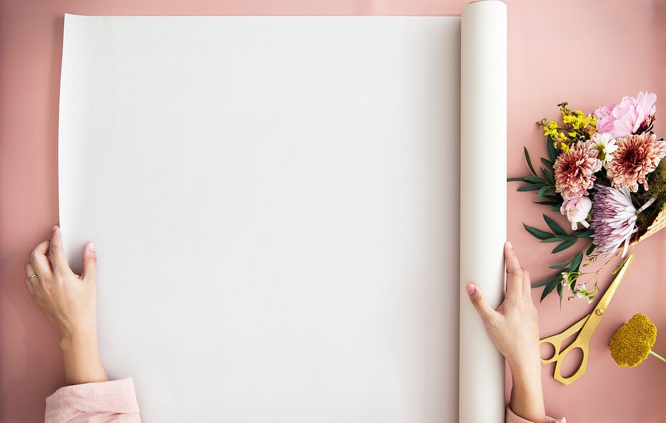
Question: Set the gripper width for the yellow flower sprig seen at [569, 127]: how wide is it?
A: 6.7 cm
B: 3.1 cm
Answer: A: 6.7 cm

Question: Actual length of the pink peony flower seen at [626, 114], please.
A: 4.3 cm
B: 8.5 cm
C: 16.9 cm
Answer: B: 8.5 cm

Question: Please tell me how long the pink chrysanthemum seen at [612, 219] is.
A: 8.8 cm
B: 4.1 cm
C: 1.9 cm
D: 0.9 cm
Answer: A: 8.8 cm

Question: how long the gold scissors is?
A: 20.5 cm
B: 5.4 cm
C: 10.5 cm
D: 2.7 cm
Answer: A: 20.5 cm

